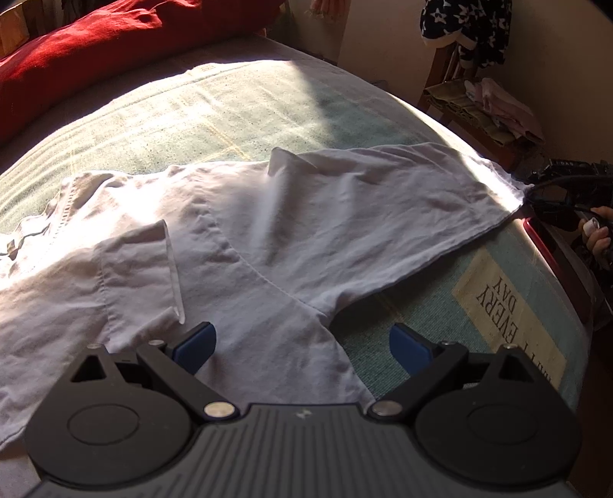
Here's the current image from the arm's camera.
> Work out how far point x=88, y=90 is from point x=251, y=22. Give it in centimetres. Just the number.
38.5
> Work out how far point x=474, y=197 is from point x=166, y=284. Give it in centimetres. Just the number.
31.4
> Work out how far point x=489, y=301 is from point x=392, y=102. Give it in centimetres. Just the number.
34.0
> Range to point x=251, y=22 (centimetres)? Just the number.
47.5
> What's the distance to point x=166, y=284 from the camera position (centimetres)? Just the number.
16.0
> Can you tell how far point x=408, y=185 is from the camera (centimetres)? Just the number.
26.5
